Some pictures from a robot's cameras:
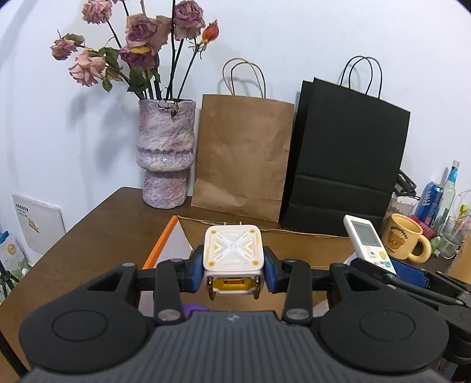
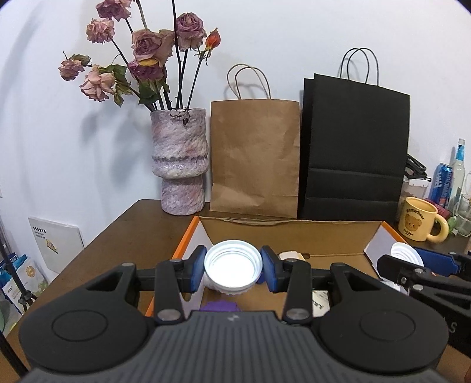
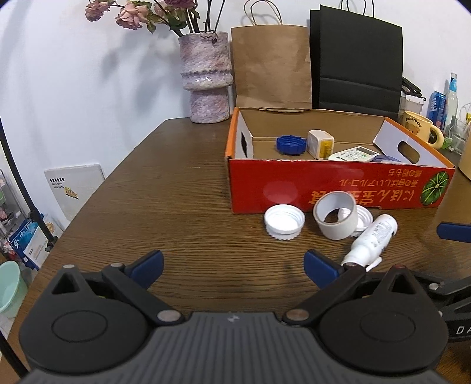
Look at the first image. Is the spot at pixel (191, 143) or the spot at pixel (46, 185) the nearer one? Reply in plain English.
Going with the spot at pixel (191, 143).
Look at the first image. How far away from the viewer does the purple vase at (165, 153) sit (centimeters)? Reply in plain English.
Close to 41.8 cm.
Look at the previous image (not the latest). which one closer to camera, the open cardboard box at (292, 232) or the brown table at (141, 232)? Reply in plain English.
Should be the open cardboard box.
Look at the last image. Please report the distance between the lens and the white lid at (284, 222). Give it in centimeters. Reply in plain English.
Looks like 21.2 cm.
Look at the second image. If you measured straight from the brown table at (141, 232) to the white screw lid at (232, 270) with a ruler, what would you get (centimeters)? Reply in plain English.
Around 34.0 cm.
